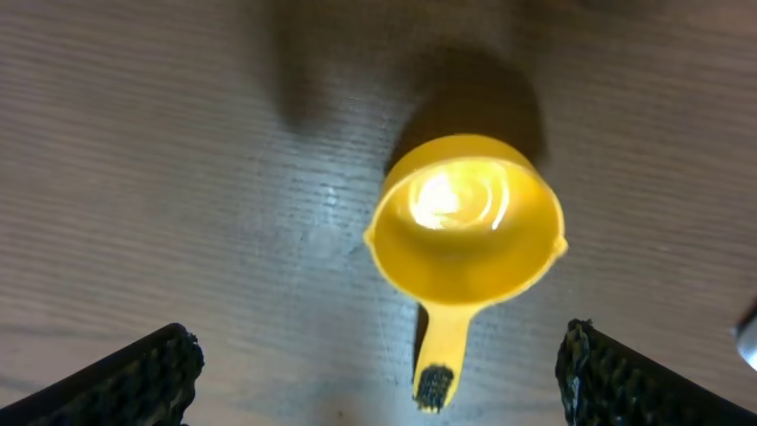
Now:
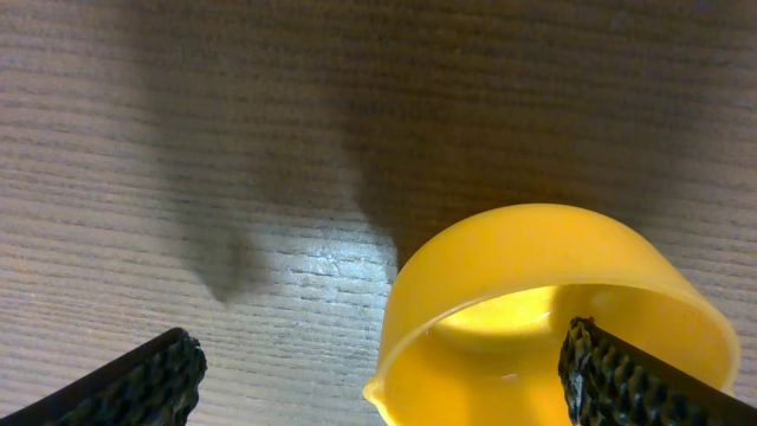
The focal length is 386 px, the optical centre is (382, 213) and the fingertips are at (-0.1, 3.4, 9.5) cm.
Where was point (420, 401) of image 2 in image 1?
[399, 265]
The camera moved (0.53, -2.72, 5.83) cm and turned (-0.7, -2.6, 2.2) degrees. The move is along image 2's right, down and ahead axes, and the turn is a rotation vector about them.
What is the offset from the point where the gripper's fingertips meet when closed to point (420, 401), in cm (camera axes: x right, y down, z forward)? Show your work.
In image 1: (399, 265)
Lens distortion: small
Corrected for the turn = (399, 265) rotated by (0.7, 2.6, -2.2) degrees = (418, 259)
Disparity in y = 259 − 401 = -142 px
Pixels from centre = 259 − 213 = 46 px
Depth = (focal length × move down − pixels from centre × move ahead) / disparity = (386 × (-2.72) − 46 × 5.83) / (-142) = (-1049.92 − 268.18) / (-142) = -1318.1 / (-142) = 9.3 cm
Right of the camera = (x − centre x) × depth / focal length = (420 − 382) × 9.3 / 386 = 0.9 cm
Down from the camera = (y − centre y) × depth / focal length = (401 − 213) × 9.3 / 386 = 4.5 cm
From the fingertips = (right, down, depth) − fingertips = (0.9, 4.5, 9.3) − (-0.1, 3.4, 9.5) = (1.0, 1.1, -0.2) cm
Between the fingers? yes
